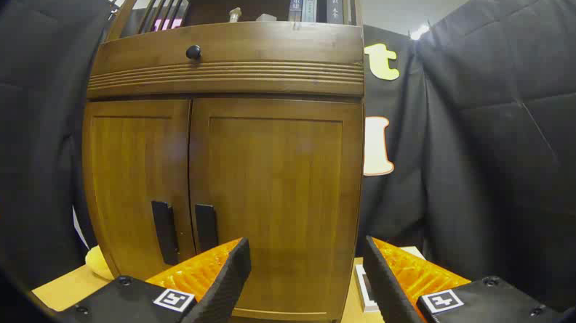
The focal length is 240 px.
Prompt: am i right that pixel (x=306, y=51) is further from camera than pixel (x=465, y=249)
(Y/N)
Response: N.

Prompt: Pixel (x=371, y=19) and pixel (x=483, y=61): distance? Measure in millimeters.
Response: Approximately 805 mm.

Prompt: I want to know how far pixel (x=371, y=19) is from the camera. Measure in millimeters.
Response: Approximately 1121 mm.

Prompt: distance from camera to pixel (x=454, y=179)? Measure in millimeters.
Response: Approximately 815 mm.

Prompt: How far into the scene is pixel (x=223, y=213), counting from the camera? Measure in millimeters.
Response: Approximately 358 mm.

Prompt: Say the depth of pixel (x=483, y=61). Measure in millimeters.
Response: Approximately 605 mm.

